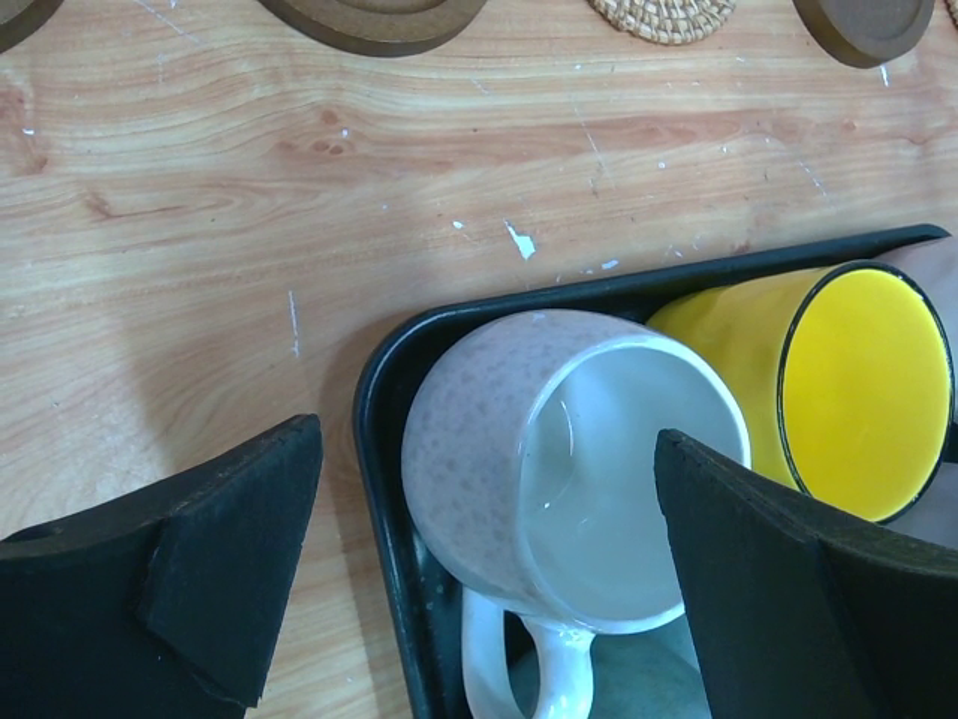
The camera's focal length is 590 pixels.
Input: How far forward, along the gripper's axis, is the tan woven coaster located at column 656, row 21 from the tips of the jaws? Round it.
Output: Roughly 20 cm
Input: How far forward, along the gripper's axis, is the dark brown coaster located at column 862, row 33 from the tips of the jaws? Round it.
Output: Roughly 25 cm
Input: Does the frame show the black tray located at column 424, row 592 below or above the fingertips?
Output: Below
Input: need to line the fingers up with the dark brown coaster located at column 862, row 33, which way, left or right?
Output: Right
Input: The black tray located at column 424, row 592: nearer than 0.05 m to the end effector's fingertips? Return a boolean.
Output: False
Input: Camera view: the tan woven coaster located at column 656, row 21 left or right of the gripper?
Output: Right
